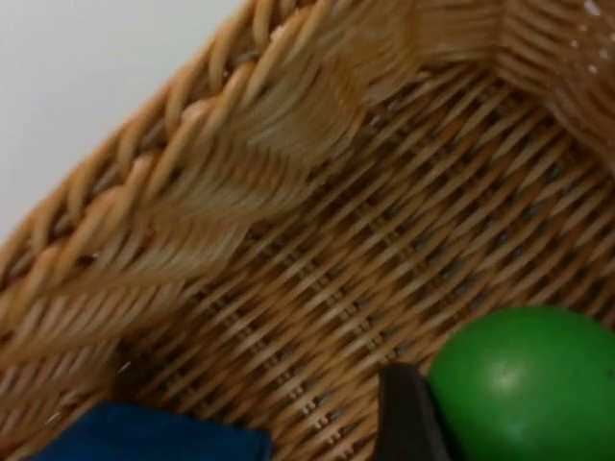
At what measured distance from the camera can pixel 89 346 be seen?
0.150 meters

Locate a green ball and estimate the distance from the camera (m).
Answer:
(523, 382), 0.099 m

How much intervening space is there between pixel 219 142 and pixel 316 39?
0.026 meters

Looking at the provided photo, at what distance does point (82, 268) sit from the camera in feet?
0.377

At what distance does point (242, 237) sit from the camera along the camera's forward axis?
156 millimetres

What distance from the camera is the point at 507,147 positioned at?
0.500 feet

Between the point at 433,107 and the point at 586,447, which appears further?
the point at 433,107

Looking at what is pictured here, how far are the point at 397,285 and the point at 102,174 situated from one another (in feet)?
0.276

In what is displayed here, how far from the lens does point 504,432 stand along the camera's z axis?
0.319 feet

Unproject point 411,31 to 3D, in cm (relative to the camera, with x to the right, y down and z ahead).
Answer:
(2.3, -4.8, 13.0)

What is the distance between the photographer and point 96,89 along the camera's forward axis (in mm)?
167

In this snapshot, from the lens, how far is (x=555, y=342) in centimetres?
10.2

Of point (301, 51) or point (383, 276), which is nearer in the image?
point (301, 51)

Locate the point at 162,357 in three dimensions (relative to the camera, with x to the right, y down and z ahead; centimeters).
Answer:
(-4.1, 3.1, 16.7)

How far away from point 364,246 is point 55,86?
3.87 inches

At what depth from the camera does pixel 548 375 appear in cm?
9.9

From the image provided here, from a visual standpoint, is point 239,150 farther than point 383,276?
No

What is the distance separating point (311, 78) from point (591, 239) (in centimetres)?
9.0
